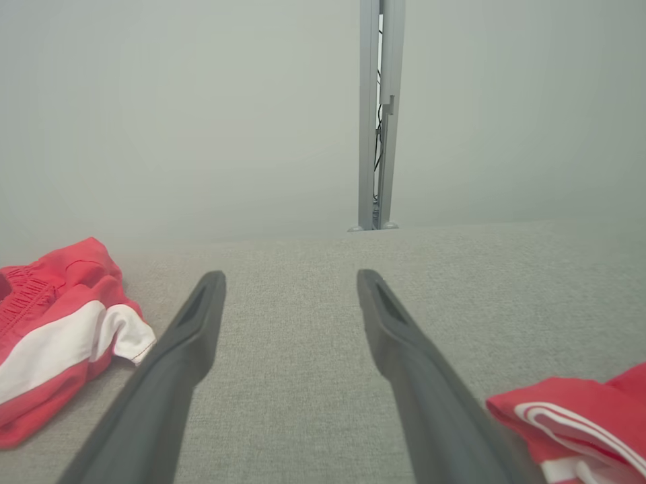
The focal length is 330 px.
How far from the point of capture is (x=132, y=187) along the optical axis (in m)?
0.669

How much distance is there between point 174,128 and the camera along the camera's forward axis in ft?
2.029

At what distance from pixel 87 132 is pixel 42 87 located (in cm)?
10.6

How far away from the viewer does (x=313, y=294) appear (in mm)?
303

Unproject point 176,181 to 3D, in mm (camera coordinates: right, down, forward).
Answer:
(-303, -125, 668)

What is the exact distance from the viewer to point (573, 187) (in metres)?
0.708

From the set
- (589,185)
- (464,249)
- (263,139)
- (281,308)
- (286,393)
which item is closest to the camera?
(286,393)

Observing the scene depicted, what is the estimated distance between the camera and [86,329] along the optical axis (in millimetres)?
212

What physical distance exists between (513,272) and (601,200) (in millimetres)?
578

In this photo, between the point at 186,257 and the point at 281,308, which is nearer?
the point at 281,308

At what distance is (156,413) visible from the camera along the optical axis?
2.22 inches

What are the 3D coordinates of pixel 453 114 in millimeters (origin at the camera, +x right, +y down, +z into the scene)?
(240, -235, 637)

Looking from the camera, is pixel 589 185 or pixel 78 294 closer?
pixel 78 294

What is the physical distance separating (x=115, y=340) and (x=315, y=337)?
0.493 feet

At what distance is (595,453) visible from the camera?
0.140 m

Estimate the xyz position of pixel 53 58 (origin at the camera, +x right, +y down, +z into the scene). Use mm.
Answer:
(-482, -333, 551)

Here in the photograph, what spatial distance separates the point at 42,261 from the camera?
11.21 inches

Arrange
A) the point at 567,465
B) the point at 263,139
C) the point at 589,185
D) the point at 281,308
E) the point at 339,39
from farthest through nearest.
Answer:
the point at 589,185, the point at 263,139, the point at 339,39, the point at 281,308, the point at 567,465

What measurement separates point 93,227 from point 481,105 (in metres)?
0.842

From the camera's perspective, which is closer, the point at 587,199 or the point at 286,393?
the point at 286,393

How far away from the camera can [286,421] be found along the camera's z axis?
19.5 cm

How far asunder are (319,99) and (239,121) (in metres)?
0.155

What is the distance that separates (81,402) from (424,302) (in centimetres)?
27.2
